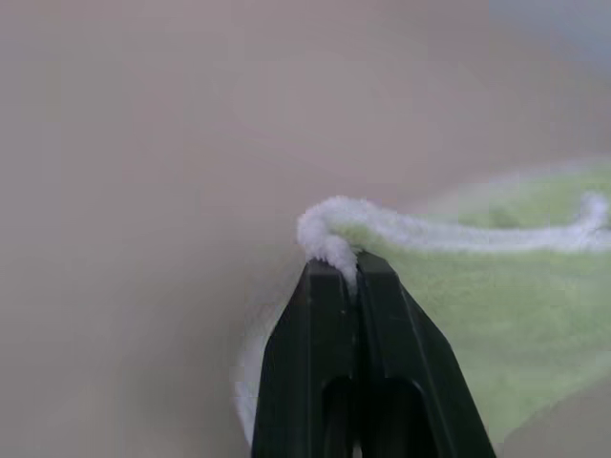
The camera is separated from the point at (326, 264) by 8 cm.
The segment joining the white edging at (328, 239) and the point at (367, 434) has a length of 4 cm.
The real-world distance between the point at (354, 291) and the point at (305, 295) is approximately 1 cm.
